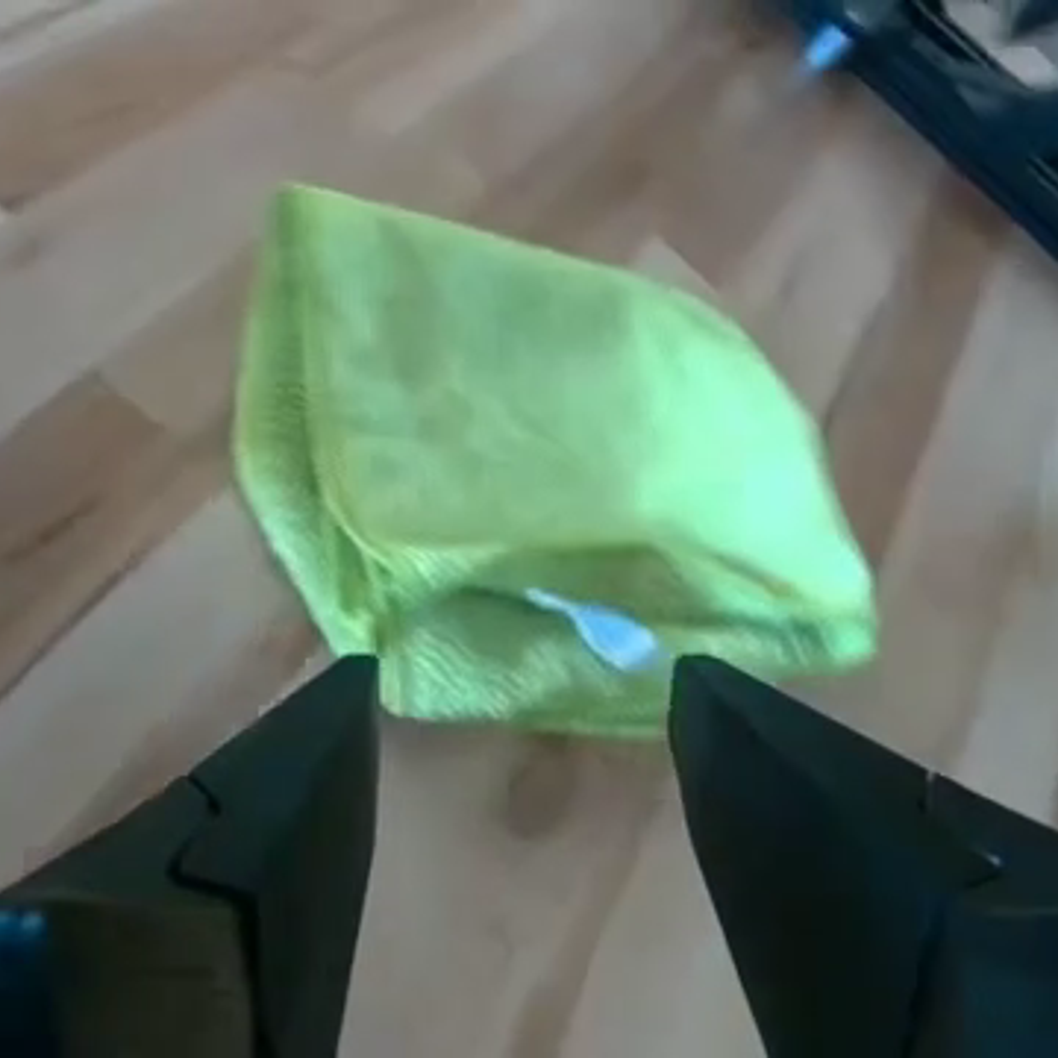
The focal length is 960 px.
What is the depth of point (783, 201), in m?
0.400
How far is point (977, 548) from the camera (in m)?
0.358
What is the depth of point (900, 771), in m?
0.076
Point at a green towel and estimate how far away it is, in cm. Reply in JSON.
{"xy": [536, 442], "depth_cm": 27.0}
